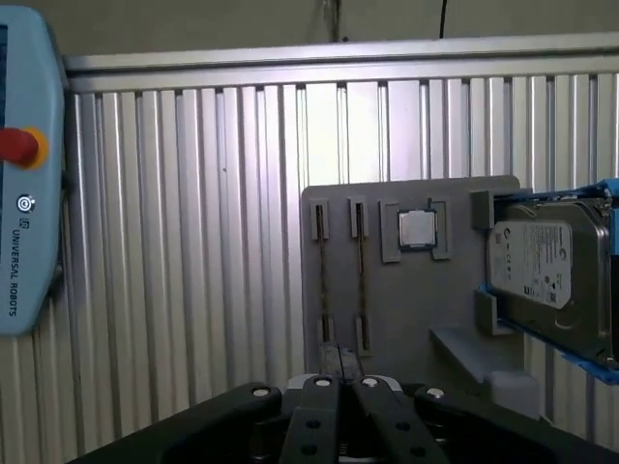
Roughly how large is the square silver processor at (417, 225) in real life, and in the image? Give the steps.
Actual size ≈ 3.5 cm
Edge pixels: (417, 210), (417, 247)
Apparent size = 247 − 210 = 37 px
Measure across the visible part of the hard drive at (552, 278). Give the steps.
Actual size ≈ 10.4 cm
Edge pixels: (549, 196), (555, 345)
Apparent size = √((555 − 549)² + (345 − 196)²) = 149 px
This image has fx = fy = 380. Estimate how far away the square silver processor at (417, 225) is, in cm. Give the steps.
Distance from the camera = focal length × actual size / apparent size = 380 × 3.5 / 37 = 35.9 cm
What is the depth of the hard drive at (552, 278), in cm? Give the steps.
Distance from the camera = focal length × actual size / apparent size = 380 × 10.4 / 149 = 26.5 cm
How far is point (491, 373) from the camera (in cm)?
24.1
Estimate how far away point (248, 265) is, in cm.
37.6
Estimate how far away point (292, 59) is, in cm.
36.5
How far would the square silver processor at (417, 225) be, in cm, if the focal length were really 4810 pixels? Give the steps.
Distance from the camera = focal length × actual size / apparent size = 4810 × 3.5 / 37 = 455.0 cm
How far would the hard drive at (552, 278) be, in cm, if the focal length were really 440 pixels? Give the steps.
Distance from the camera = focal length × actual size / apparent size = 440 × 10.4 / 149 = 30.7 cm
